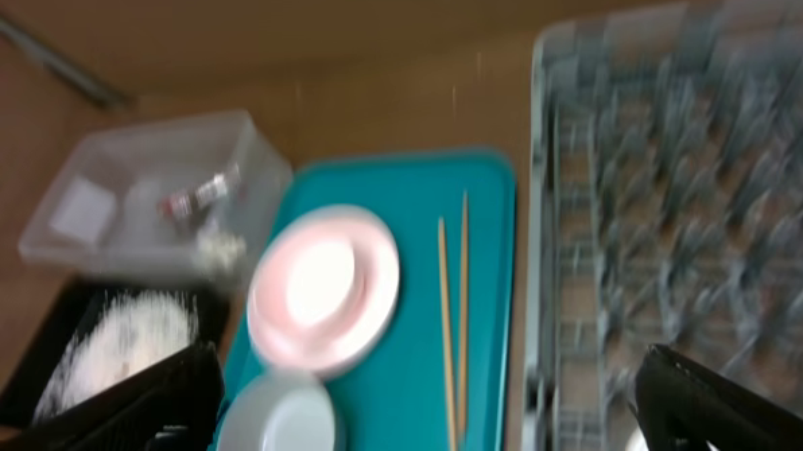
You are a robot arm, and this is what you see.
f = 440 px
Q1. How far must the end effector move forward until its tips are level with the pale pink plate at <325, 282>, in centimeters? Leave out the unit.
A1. 32.7

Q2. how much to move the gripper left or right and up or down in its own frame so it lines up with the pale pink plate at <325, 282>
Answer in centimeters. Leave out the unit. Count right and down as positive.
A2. -11.3, 20.1

